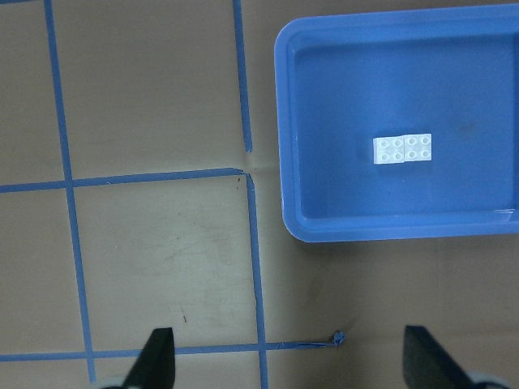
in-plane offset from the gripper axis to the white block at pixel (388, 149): right: 13.8cm, then up: 8.0cm
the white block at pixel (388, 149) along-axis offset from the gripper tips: 30.8cm
